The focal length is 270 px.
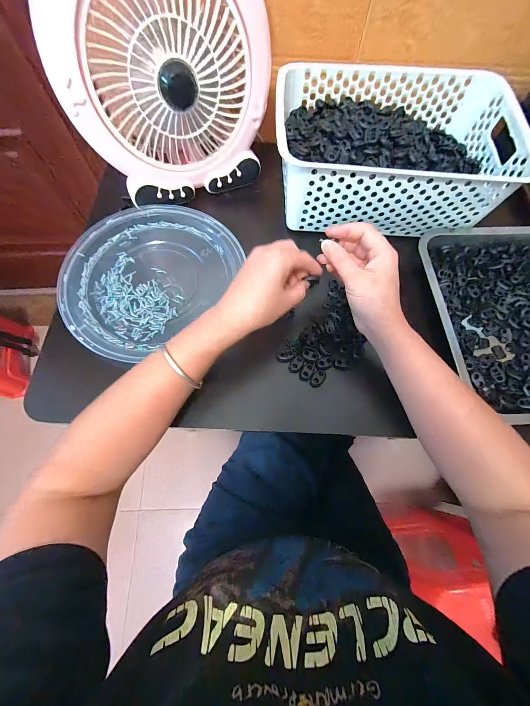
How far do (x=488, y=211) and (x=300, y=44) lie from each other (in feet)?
1.182

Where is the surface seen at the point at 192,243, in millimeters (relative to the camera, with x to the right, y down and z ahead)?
(-105, -160, 398)

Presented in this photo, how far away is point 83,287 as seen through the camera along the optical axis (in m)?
0.364

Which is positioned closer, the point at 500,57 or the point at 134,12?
the point at 134,12

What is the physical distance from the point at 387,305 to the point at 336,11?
0.432 meters

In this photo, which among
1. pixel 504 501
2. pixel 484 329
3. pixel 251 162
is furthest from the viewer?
pixel 251 162

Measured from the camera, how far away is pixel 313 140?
14.79 inches

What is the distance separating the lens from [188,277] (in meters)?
0.378

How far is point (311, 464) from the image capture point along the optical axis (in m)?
0.437

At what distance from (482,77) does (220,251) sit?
451 millimetres

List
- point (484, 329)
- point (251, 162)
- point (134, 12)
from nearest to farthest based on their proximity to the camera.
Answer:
point (134, 12) → point (484, 329) → point (251, 162)

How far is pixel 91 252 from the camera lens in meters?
0.381

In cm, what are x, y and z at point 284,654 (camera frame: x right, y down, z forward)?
(1.4, 22.4, 20.3)

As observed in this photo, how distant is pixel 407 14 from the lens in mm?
388

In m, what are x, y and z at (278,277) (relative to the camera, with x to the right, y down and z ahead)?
(0.013, -0.073, 0.262)

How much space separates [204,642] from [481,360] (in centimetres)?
40.1

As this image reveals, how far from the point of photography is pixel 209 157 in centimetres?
40.3

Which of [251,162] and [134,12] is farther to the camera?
[251,162]

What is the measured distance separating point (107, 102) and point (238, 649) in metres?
0.541

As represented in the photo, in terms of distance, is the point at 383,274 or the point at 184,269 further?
the point at 184,269

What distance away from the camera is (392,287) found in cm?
28.0

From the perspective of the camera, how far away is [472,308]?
373mm

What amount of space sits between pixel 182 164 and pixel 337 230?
0.860 feet
